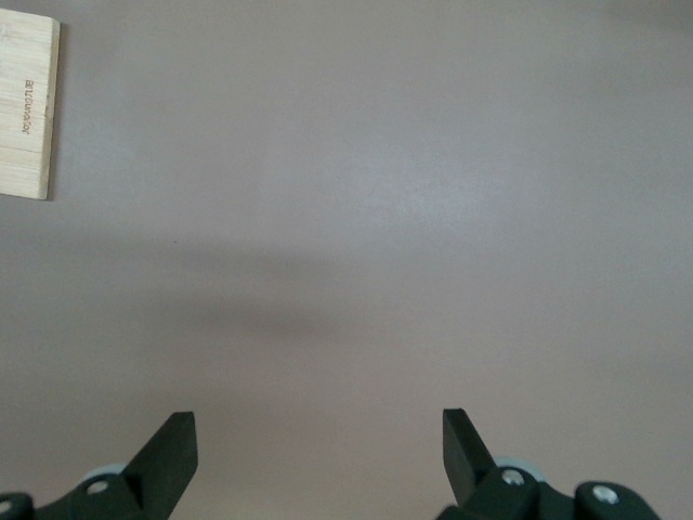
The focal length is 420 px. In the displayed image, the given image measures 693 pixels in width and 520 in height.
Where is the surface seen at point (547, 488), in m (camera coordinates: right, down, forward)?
(0.051, 0.058, 0.106)

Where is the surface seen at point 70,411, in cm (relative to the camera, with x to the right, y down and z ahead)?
(-41.6, 22.3, 62.0)

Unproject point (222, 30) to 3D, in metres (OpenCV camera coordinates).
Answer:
(-0.170, -0.311, 0.560)

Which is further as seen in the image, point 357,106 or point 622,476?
point 622,476

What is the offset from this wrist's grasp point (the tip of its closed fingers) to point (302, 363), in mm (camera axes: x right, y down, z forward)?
(-57, 89, 448)

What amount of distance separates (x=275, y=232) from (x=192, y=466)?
18.07 inches

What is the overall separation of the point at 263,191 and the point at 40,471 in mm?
545

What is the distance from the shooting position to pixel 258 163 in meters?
0.58

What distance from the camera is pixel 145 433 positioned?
624mm

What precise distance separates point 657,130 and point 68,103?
0.81 m

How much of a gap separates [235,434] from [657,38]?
0.81m

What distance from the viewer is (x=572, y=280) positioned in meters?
0.60

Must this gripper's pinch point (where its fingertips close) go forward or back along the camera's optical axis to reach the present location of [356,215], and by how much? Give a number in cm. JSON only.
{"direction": "forward", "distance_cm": 42.4}

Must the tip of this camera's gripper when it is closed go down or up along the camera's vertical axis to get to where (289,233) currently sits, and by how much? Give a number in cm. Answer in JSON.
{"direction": "up", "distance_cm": 9.9}

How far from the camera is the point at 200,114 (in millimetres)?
573

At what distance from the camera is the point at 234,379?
0.61 metres

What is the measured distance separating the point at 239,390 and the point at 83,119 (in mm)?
439

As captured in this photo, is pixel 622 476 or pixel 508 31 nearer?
pixel 508 31

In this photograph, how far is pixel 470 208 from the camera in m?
0.59

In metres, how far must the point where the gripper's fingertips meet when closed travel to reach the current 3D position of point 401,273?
0.44

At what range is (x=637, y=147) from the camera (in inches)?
22.68

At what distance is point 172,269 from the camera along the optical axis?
1.957ft

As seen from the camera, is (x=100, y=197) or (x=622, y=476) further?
(x=622, y=476)

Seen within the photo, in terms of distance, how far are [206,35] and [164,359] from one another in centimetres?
45.8

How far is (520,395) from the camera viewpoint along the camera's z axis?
61.7 cm
